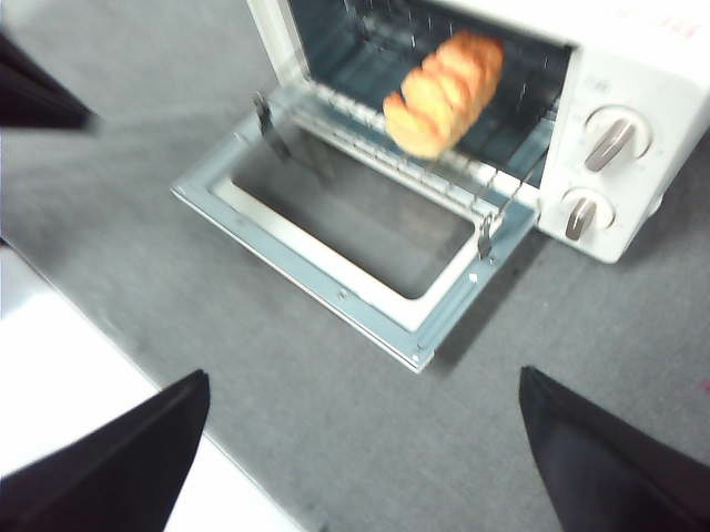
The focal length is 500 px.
### my fingertips and the bread at (447, 93), less than 400 mm apart?
yep

### Please say if the oven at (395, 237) is on the left or right of the tool. Tell me briefly.
Easy: right.

### From the tips of the fingers, how far forward along the approach axis is the oven? Tell me briefly.
332 mm more.

